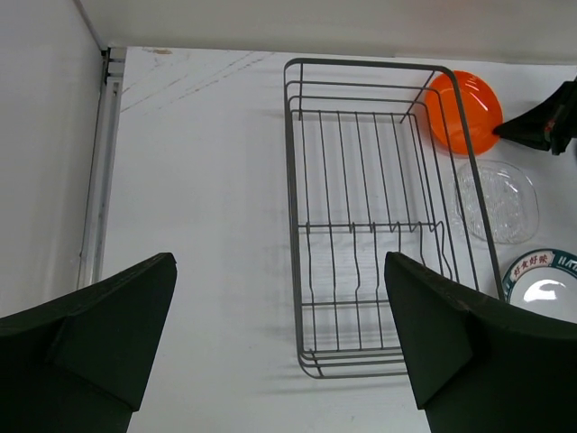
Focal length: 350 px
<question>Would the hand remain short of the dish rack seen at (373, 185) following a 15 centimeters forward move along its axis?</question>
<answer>Yes</answer>
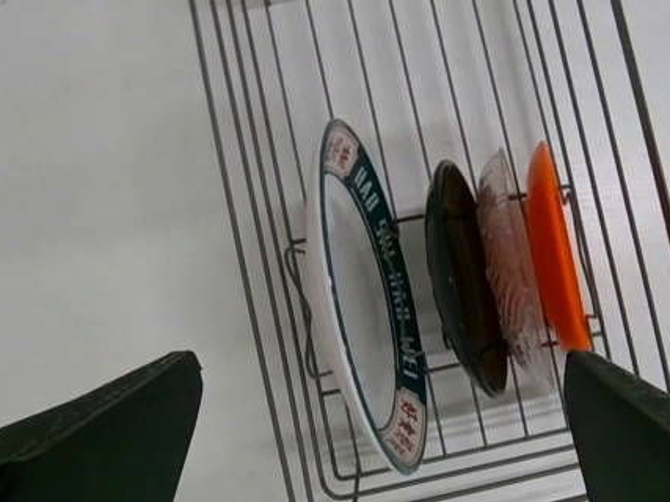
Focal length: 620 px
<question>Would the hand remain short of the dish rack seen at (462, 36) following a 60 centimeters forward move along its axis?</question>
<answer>No</answer>
